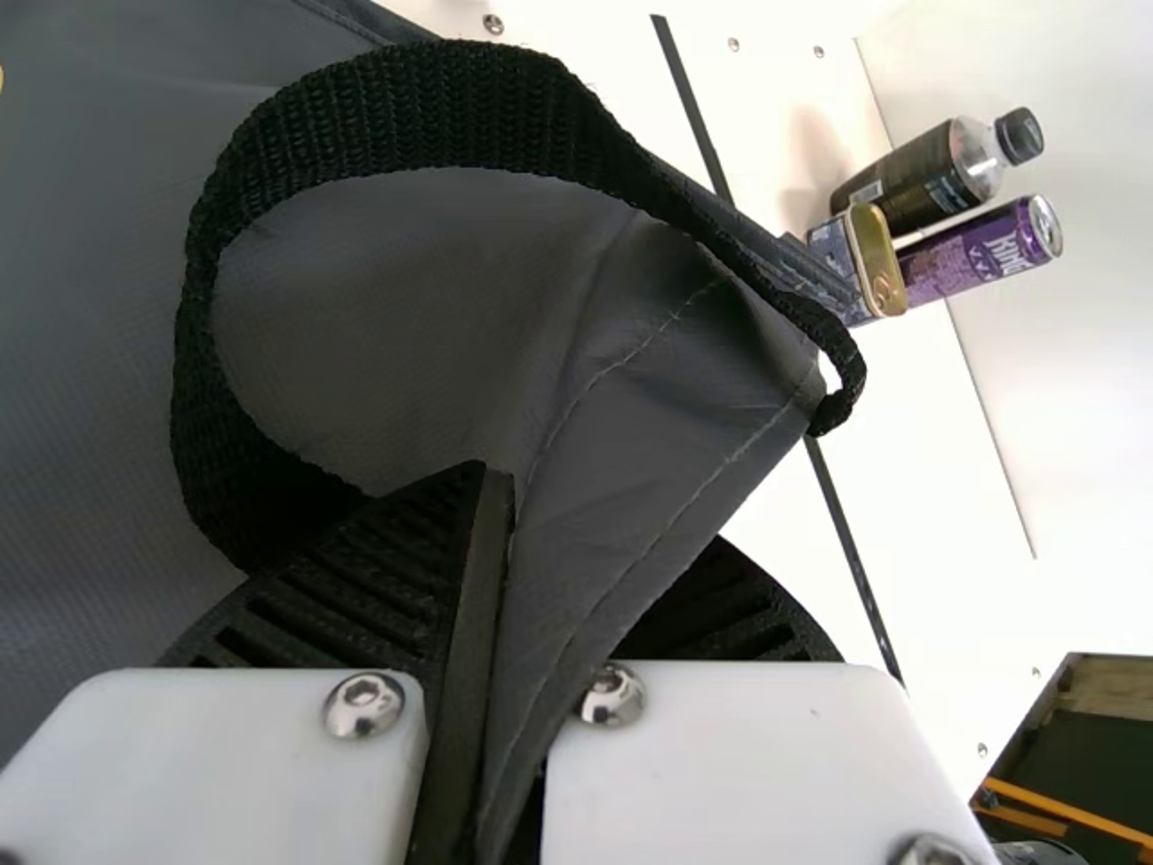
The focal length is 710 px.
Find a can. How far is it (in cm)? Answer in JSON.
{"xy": [1015, 238], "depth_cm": 55.0}
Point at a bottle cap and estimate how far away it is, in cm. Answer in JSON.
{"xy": [1018, 130], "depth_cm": 54.0}
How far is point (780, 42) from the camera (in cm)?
66.9
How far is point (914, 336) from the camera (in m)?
0.71
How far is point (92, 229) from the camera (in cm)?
23.8
